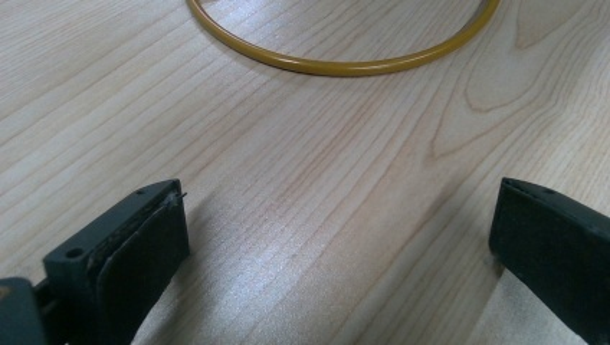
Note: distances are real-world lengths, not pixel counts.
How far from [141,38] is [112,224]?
0.11 meters

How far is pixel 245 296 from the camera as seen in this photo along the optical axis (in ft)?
0.29

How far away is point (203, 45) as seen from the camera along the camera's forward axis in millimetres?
133

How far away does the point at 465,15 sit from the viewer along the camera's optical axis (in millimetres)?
140

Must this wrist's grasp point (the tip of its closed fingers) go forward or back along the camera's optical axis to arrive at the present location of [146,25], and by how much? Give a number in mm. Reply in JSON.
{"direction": "forward", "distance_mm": 27}

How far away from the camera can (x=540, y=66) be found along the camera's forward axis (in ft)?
0.41

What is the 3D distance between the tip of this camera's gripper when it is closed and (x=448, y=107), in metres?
0.05

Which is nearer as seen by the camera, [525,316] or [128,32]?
[525,316]

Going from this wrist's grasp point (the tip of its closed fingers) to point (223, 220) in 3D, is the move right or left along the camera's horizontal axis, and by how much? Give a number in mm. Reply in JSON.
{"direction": "left", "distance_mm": 36}

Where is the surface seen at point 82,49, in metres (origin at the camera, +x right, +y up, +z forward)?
(-0.095, 0.053, 0.133)

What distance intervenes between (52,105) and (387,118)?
128mm

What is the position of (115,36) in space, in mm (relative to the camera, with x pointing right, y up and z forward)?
(-83, 60, 136)

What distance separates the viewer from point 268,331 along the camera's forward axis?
83 mm

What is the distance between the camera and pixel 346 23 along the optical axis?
0.14 meters

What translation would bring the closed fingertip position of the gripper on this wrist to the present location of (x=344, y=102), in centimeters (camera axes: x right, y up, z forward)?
(0.5, 3.3, 0.5)

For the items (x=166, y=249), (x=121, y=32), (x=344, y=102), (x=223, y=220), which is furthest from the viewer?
(x=121, y=32)

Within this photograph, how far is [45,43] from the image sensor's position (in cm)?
13.5

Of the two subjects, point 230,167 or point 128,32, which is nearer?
point 230,167

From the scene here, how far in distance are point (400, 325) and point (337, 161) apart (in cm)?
5.3

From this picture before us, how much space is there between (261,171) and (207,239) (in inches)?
1.08

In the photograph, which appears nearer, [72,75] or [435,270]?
[435,270]

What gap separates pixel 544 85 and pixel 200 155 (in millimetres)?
133

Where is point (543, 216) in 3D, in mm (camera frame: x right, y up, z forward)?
(49, -9, 63)

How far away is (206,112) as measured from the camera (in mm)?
116

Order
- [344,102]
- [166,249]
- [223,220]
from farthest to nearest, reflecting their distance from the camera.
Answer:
[344,102], [223,220], [166,249]

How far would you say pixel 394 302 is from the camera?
0.09 meters
